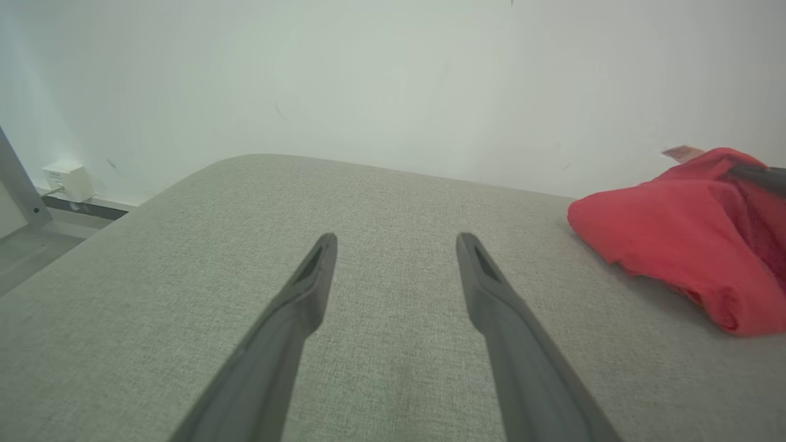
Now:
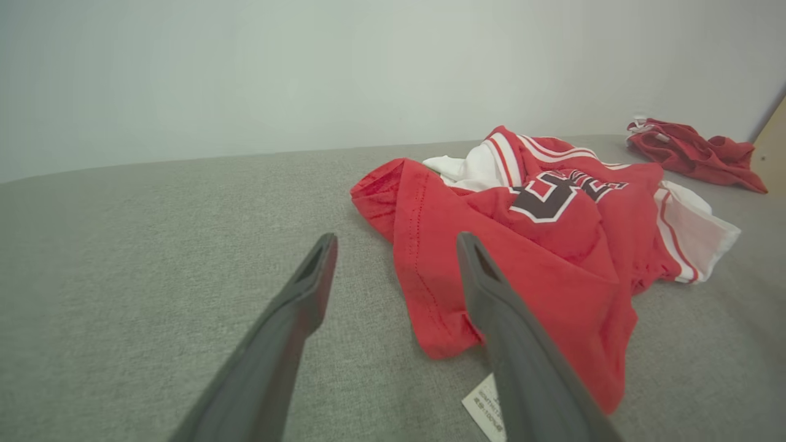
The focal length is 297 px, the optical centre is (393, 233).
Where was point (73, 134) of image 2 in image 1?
[302, 128]
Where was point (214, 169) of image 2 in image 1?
[419, 184]
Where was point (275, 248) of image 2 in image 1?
hidden
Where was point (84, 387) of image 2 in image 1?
[359, 326]
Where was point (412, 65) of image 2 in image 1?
[598, 124]
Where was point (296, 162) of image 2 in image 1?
[484, 194]
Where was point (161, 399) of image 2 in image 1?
[413, 355]
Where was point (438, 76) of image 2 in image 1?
[621, 138]
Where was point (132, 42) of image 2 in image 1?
[369, 69]
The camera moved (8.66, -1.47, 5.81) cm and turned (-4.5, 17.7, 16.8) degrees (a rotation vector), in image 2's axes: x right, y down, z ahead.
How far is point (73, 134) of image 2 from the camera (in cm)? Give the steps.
In image 1: (302, 128)
Lens distortion: too large to triangulate
Estimated depth ≈ 43.4 cm
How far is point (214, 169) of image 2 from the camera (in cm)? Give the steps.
In image 1: (419, 184)
Lens distortion: small
Corrected for the turn = (419, 184) rotated by (4.5, -17.7, -16.8) degrees = (307, 166)
Parallax in x = 307 − 214 = 93 px
Pixels from centre = 307 − 393 = -86 px
Depth = (focal length × move right − pixels from centre × move ahead) ÷ parallax = (297 × 8.66 − (-86) × 5.81) ÷ 93 = (2572.02 − (-499.66)) ÷ 93 = 3071.68 ÷ 93 = 33.0 cm
